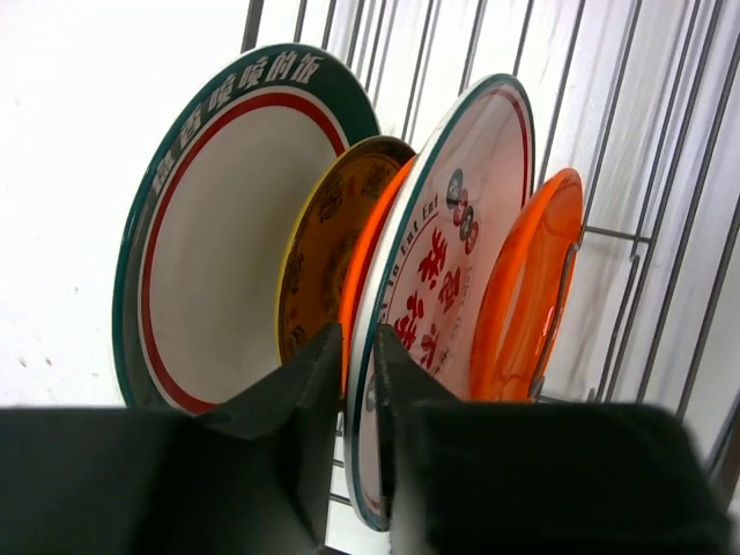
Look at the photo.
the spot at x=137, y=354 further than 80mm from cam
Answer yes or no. yes
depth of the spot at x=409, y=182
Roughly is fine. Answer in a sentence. The image puts the spot at x=409, y=182 at a depth of 140mm.
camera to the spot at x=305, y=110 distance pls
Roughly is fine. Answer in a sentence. The depth at the spot at x=305, y=110 is 203mm.
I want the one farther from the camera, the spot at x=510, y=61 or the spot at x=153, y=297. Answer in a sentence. Of the spot at x=510, y=61 and the spot at x=153, y=297, the one farther from the camera is the spot at x=510, y=61.
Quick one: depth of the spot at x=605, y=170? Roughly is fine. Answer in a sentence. The image puts the spot at x=605, y=170 at a depth of 283mm.
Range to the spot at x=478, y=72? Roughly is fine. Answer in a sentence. Measured from the camera, the spot at x=478, y=72 is 293mm away.
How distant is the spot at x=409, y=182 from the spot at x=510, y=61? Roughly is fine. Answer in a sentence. The straight-line distance between the spot at x=510, y=61 and the spot at x=409, y=182 is 203mm.
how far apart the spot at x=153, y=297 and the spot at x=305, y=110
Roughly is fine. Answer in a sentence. The distance of the spot at x=153, y=297 from the spot at x=305, y=110 is about 106mm.
